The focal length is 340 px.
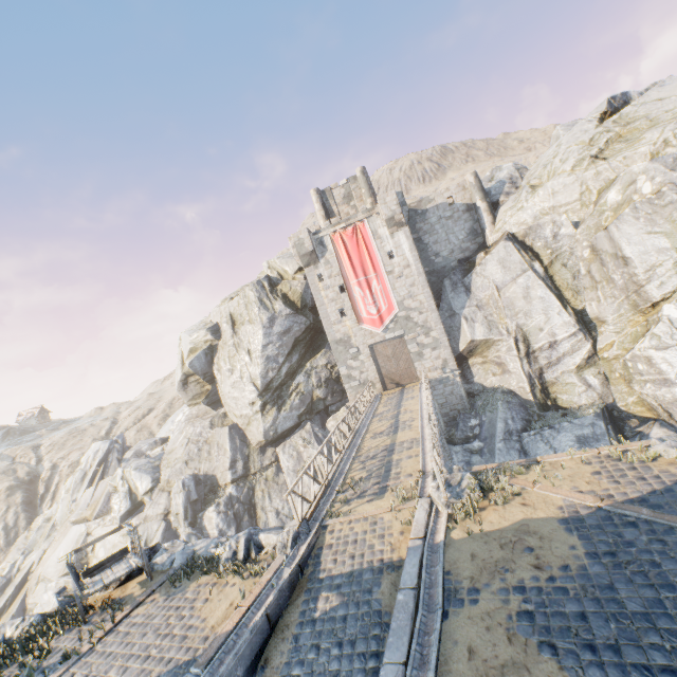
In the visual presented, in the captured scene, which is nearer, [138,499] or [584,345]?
[584,345]

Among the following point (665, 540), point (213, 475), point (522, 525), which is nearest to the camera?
point (665, 540)

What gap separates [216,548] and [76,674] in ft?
11.9

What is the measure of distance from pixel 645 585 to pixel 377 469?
320 inches

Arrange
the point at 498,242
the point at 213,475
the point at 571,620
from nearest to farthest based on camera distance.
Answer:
1. the point at 571,620
2. the point at 498,242
3. the point at 213,475

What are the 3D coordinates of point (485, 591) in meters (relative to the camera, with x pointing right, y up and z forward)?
(2.55, -4.41, 5.89)

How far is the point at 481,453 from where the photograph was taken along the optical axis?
22516 millimetres

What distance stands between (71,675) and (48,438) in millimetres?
68959

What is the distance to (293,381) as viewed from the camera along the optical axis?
97.2ft

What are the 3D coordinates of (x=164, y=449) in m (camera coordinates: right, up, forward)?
(-18.01, -11.44, 35.03)

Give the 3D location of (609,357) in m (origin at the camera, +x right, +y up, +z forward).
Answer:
(15.82, -1.08, 19.73)

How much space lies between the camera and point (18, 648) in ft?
28.3

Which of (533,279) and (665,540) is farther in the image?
(533,279)

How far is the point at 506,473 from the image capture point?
9422 mm

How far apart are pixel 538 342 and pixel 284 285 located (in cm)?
2128

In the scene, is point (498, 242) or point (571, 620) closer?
point (571, 620)

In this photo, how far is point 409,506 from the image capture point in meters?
9.29

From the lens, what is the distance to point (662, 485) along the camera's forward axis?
6973 mm

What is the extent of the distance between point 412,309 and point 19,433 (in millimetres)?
84520

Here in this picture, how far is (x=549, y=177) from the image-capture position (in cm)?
2433

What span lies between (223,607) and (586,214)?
90.7ft

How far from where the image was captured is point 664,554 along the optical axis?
5.44 m

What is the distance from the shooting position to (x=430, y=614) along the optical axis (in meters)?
5.79
